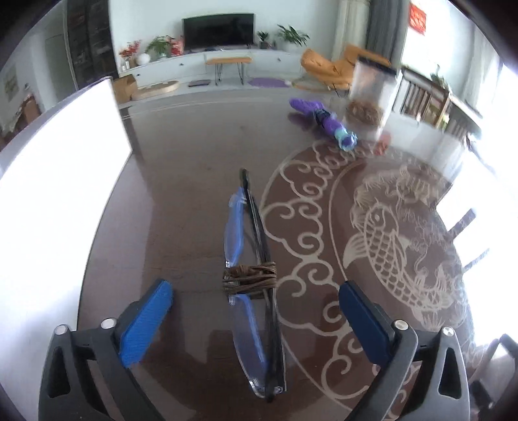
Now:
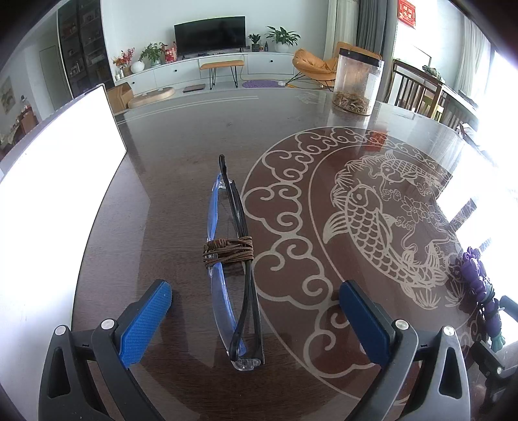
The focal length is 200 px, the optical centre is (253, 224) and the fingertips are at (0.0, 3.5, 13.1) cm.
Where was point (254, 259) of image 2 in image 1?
[276, 285]
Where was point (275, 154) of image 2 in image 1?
[293, 166]
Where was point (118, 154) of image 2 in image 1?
[123, 154]
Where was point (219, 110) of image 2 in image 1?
[232, 111]
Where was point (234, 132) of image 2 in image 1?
[248, 138]
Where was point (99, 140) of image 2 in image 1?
[104, 138]
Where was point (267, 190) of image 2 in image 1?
[287, 207]
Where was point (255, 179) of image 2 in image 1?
[274, 194]
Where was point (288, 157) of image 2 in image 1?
[307, 170]
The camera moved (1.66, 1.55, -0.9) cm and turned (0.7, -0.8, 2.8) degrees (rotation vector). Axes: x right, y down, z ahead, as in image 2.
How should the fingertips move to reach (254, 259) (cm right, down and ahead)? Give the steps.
In image 1: (276, 285)
Lens distortion: small
Without the rotation = (276, 285) rotated by (-0.7, 0.8, -2.8) degrees = (282, 287)
Disparity in x = 282 - 254 = 28 px
Pixels from centre = 282 - 253 = 29 px
Depth = (focal length * move right - pixels from centre * move ahead) / disparity = (200 * 1.66 - 29 * (-0.9)) / 28 = (332 - (-26.1)) / 28 = 358.1 / 28 = 12.8 cm
Right of the camera = (x - centre x) * depth / focal length = (254 - 253) * 12.8 / 200 = 0.1 cm
Down from the camera = (y - centre y) * depth / focal length = (259 - 224) * 12.8 / 200 = 2.2 cm
Offset = (right, down, depth) - fingertips = (0.1, 2.2, 12.8) - (0.0, 3.5, 13.1) = (0.1, -1.3, -0.3) cm
Between the fingers? maybe
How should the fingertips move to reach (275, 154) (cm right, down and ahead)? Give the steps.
In image 1: (293, 166)
Lens distortion: small
Without the rotation = (293, 166) rotated by (-0.7, 0.8, -2.8) degrees = (293, 167)
Disparity in x = 293 - 275 = 18 px
Pixels from centre = 293 - 253 = 40 px
Depth = (focal length * move right - pixels from centre * move ahead) / disparity = (200 * 1.66 - 40 * (-0.9)) / 18 = (332 - (-36)) / 18 = 368 / 18 = 20.4 cm
Right of the camera ~ 2.3 cm
Down from the camera ~ -7.5 cm
Offset = (right, down, depth) - fingertips = (2.3, -7.5, 20.4) - (0.0, 3.5, 13.1) = (2.3, -11.0, 7.3) cm
Between the fingers? no
